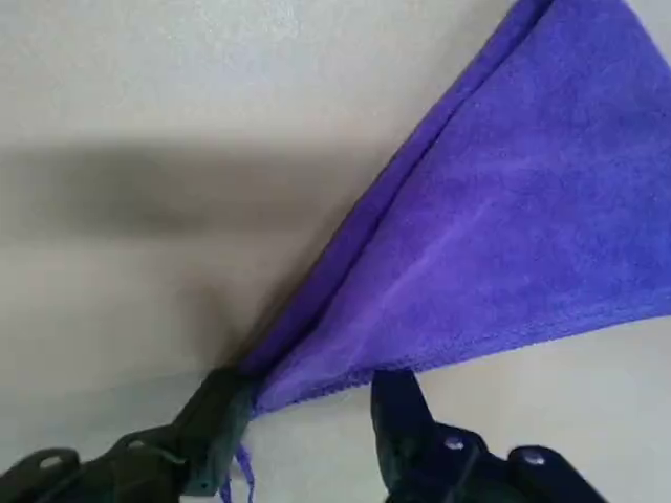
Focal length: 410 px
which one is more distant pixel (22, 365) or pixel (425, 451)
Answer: That would be pixel (22, 365).
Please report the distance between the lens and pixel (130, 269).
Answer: It's about 13.4 centimeters away.
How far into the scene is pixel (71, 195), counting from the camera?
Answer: Looks like 12.2 centimeters.
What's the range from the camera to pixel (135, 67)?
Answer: I'd estimate 11.4 centimeters.
